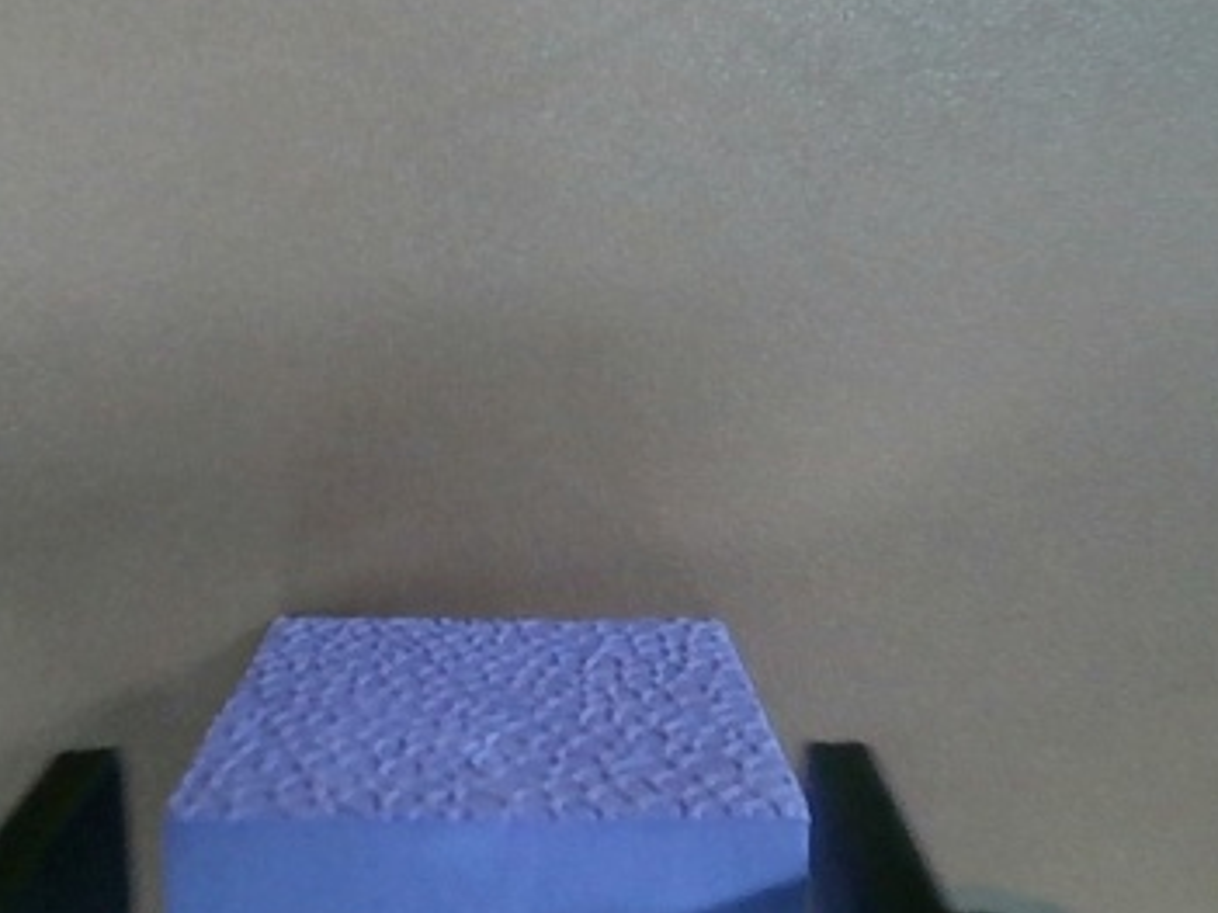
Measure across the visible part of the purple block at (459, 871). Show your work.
Physical size ≈ 5.9 cm
Edges: (168, 871), (806, 871)
Size in pixels = 806 - 168 = 638 px
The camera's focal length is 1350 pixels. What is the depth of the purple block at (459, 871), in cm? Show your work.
Depth = focal length · physical size / size in pixels = 1350 · 5.9 / 638 = 12.5 cm
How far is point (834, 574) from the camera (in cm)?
18.3
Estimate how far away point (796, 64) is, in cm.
17.9
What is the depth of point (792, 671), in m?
0.184
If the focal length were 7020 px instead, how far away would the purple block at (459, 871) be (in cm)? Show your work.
Depth = focal length · physical size / size in pixels = 7020 · 5.9 / 638 = 64.9 cm
